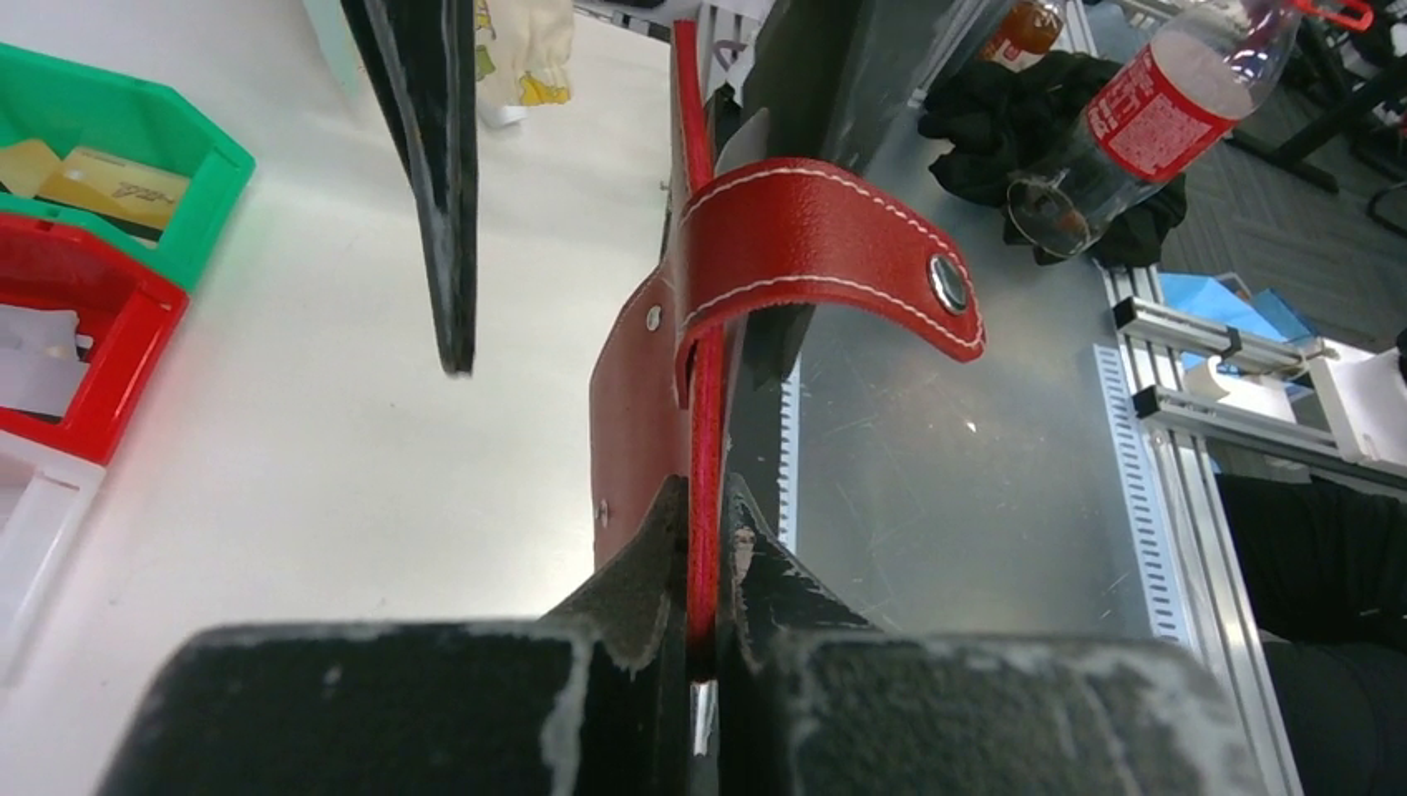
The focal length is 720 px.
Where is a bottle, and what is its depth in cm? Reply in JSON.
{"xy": [1198, 78], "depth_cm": 59.0}
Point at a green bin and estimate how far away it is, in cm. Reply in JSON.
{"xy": [70, 103], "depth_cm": 46.6}
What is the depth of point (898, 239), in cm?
9.8
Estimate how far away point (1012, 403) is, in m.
0.68
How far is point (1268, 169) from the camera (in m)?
2.99
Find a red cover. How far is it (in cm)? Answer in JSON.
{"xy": [788, 236], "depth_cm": 9.1}
